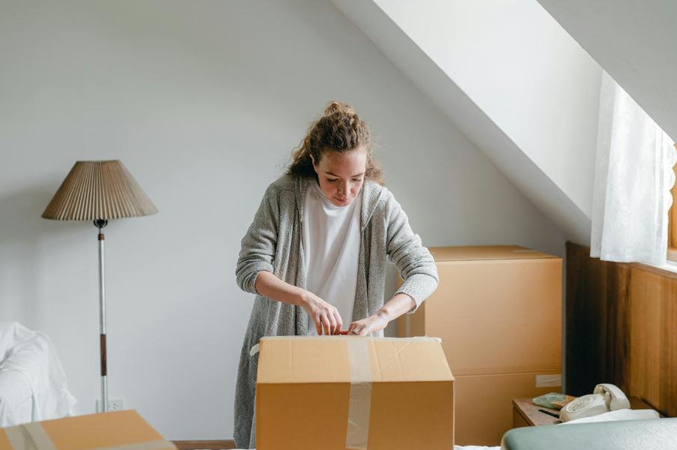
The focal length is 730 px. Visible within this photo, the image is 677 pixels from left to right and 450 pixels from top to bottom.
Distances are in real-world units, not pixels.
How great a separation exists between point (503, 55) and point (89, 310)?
1923 millimetres

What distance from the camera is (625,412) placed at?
2084 millimetres

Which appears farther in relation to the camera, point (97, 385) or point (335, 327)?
point (97, 385)

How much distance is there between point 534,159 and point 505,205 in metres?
0.58

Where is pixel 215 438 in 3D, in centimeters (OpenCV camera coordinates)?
(-52, 90, 309)

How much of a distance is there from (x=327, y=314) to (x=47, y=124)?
185cm

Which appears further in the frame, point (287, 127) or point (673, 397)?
point (287, 127)

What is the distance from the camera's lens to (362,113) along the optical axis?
118 inches

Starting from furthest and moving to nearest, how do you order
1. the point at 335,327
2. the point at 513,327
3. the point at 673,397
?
the point at 513,327 > the point at 673,397 > the point at 335,327

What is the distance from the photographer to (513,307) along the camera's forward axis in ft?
8.77

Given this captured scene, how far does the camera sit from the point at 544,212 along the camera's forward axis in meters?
3.05

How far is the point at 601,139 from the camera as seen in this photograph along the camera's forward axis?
2.36 meters

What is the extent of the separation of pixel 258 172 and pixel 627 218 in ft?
4.78

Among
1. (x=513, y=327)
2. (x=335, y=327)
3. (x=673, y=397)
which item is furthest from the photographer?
(x=513, y=327)

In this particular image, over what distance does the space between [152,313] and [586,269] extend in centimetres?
177

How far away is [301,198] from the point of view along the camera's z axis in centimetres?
192

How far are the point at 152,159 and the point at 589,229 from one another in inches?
68.4

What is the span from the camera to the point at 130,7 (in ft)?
9.59

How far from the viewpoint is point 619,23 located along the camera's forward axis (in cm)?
118

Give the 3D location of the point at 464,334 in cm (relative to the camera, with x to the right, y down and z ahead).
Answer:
(46, 40, 265)

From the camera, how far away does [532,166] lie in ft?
8.37

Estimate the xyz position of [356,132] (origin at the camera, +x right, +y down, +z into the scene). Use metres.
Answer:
(0.04, -0.23, 1.80)
